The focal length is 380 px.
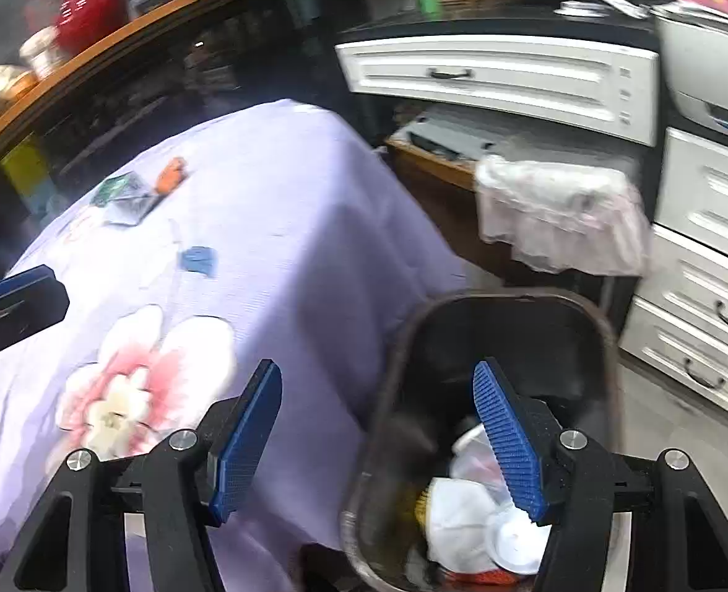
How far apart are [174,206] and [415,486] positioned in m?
0.404

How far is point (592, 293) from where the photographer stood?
80.9 centimetres

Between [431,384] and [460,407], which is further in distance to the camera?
[460,407]

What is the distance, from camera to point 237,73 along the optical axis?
1.516m

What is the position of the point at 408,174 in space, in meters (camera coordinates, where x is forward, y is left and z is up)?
(1.049, -0.128, 0.346)

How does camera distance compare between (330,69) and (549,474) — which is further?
(330,69)

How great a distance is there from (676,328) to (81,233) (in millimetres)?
1037

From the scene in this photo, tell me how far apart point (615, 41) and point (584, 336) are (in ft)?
1.344

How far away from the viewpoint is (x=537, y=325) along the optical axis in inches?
14.80

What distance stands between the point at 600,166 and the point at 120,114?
227.3 cm

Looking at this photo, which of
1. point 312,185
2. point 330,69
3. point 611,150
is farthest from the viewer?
point 330,69

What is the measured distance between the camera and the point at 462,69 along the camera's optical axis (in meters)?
0.602

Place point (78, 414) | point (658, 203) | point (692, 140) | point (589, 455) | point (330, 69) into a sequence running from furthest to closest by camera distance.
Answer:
point (330, 69)
point (658, 203)
point (692, 140)
point (78, 414)
point (589, 455)

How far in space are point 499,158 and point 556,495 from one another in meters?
0.767

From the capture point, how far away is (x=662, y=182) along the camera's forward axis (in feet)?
1.411

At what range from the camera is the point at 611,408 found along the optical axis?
25.1cm

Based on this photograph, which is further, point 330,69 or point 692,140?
point 330,69

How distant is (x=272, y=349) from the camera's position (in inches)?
7.85

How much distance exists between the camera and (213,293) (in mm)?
227

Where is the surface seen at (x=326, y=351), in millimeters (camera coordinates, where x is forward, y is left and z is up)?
(251, 25, -37)

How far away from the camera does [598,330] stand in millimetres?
302

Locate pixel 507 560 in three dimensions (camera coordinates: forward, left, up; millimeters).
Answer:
(305, -145, -279)

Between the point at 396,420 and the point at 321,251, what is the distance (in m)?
0.181
